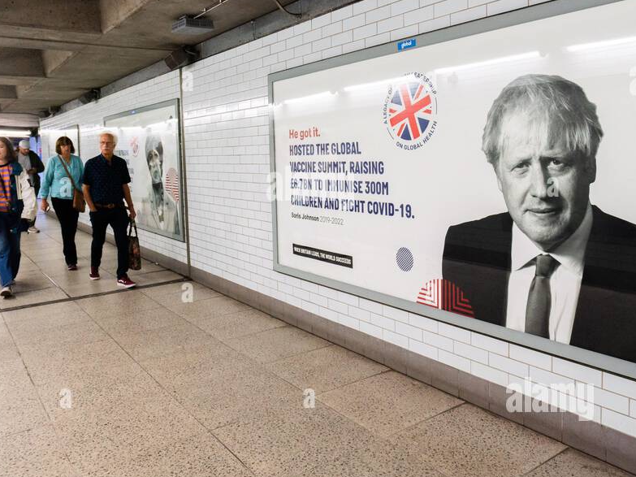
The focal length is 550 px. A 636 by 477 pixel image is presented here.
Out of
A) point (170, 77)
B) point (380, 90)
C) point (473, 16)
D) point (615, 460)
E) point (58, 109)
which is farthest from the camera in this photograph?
point (58, 109)

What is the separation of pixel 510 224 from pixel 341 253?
1.59 metres

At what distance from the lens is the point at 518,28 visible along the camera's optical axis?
9.60 feet

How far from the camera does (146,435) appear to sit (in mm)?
3033

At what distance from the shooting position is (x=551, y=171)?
2.85 meters

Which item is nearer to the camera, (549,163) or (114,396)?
(549,163)

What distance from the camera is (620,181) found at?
8.42 feet

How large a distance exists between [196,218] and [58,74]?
3.45 meters

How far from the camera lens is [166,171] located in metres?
7.37

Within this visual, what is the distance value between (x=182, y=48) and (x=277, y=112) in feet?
7.57

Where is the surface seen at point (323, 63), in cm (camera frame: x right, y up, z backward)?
(4, 139, -435)

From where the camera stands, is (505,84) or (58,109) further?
(58,109)

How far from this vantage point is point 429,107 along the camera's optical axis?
11.4 feet

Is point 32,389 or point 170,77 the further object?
point 170,77

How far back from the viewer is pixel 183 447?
114 inches

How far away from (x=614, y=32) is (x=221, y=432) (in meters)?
2.81

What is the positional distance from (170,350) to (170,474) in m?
1.80

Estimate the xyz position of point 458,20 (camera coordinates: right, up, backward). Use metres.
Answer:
(0.84, 1.31, -3.29)

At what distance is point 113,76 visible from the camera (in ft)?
28.2

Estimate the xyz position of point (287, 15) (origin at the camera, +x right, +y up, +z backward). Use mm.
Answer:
(-269, 1977, -4848)

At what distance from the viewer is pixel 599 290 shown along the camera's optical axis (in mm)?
2685

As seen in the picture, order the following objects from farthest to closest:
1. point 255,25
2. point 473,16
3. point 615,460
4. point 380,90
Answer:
point 255,25
point 380,90
point 473,16
point 615,460

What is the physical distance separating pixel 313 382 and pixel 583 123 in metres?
2.29
